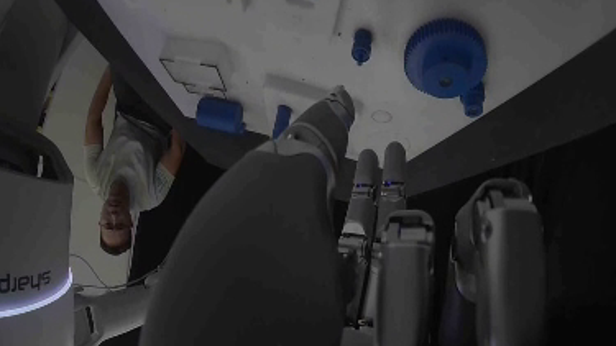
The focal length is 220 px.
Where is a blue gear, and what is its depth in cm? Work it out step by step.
Position in the image: (444, 59)
Edge pixels: (445, 18), (445, 97)
Apparent size = 97 - 18 = 79 px
True size ~ 4.6 cm
Distance = focal length * true size / apparent size = 220 * 4.6 / 79 = 12.8 cm
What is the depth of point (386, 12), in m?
0.120
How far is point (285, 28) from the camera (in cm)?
14.0
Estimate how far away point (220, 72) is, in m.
0.185
